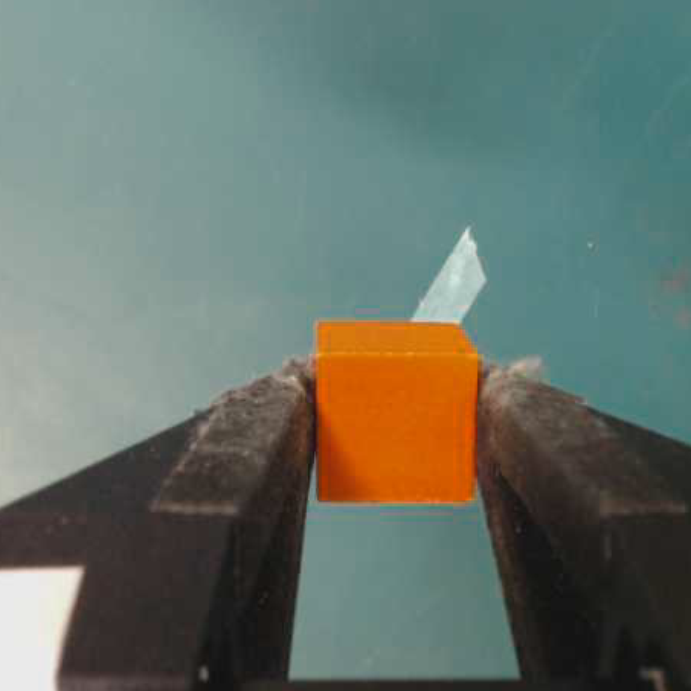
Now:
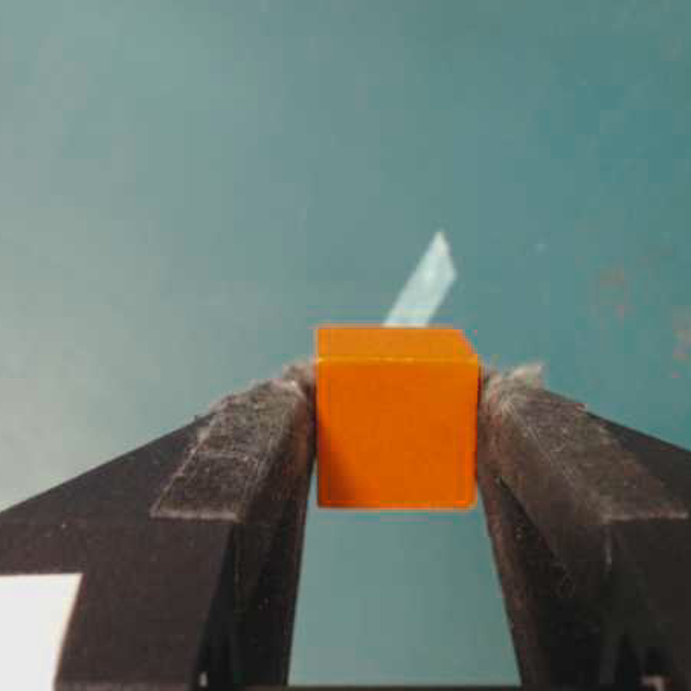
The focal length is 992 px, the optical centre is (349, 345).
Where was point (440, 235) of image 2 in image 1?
[466, 235]
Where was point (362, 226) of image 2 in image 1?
[373, 221]
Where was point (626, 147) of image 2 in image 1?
out of view
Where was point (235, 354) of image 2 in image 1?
[224, 374]
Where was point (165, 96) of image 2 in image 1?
[134, 66]
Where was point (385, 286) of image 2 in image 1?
[401, 292]
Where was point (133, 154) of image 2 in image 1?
[97, 137]
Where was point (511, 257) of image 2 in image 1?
[552, 256]
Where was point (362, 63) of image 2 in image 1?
[372, 23]
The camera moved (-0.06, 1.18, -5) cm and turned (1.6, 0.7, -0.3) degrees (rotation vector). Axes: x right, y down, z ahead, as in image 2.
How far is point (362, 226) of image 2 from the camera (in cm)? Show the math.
Match in image 1: (373, 221)
Lens distortion: small
With the camera's turn undone = (373, 221) rotated by (-1.6, -0.7, 0.3) degrees = (361, 249)
Disparity in y = 249 - 226 = 23 px
Pixels from centre = 249 - 345 = -96 px
Depth = (focal length * move down - pixels from centre * move ahead) / disparity = (992 * 1.18 - (-96) * (-5)) / 23 = (1170.56 - 480) / 23 = 690.56 / 23 = 30.0 cm
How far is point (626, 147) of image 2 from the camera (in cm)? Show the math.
Match in image 1: out of view, so can't triangulate
Depth by eye ~ 30.5 cm
